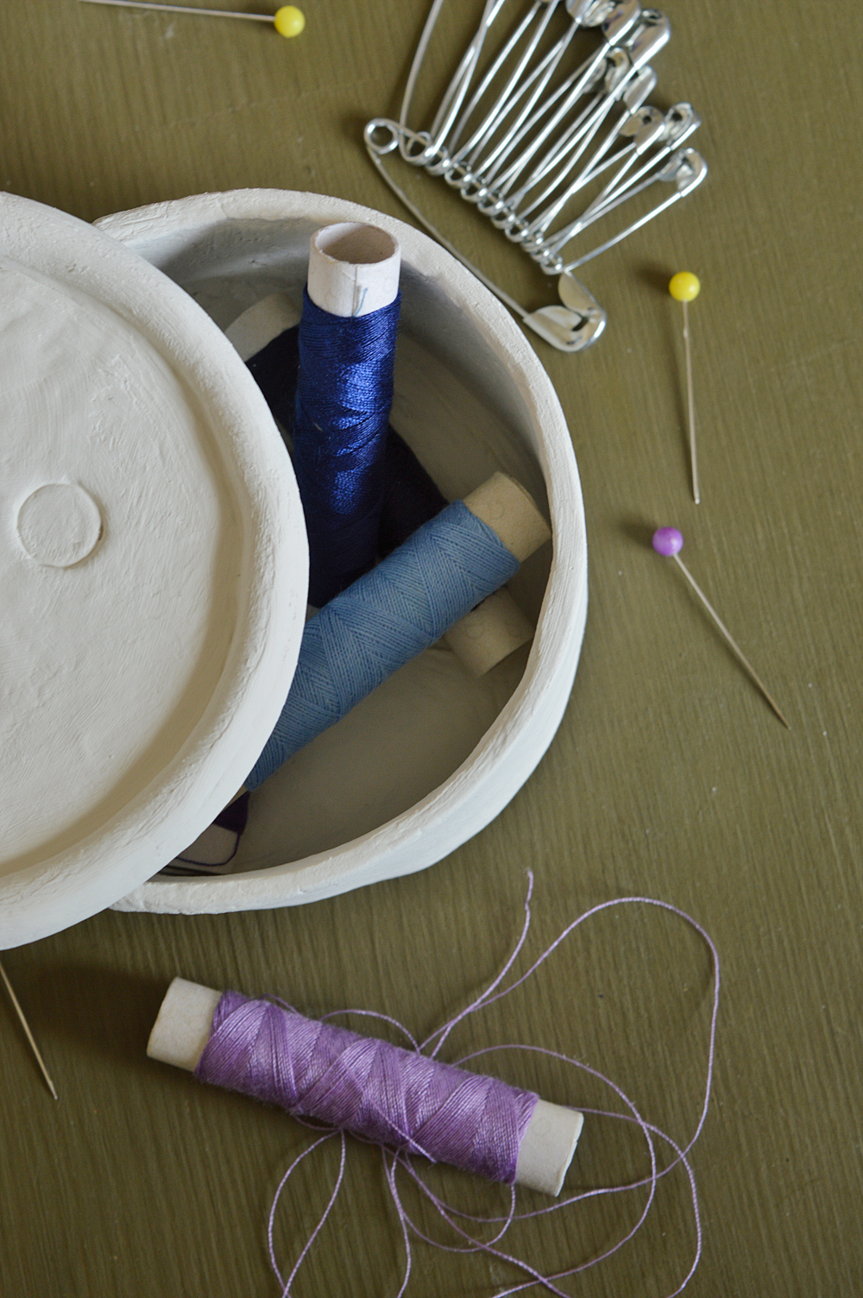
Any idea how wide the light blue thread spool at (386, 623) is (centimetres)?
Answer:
1.4 centimetres
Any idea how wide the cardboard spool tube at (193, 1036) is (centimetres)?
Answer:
1.2 centimetres
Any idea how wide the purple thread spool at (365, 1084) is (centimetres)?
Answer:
1.4 centimetres
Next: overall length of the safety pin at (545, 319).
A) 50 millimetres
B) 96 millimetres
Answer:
A)
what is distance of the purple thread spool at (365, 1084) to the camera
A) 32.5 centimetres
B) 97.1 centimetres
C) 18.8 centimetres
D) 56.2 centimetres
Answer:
C)
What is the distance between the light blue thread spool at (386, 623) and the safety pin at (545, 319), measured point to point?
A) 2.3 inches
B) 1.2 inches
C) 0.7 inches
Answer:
A)
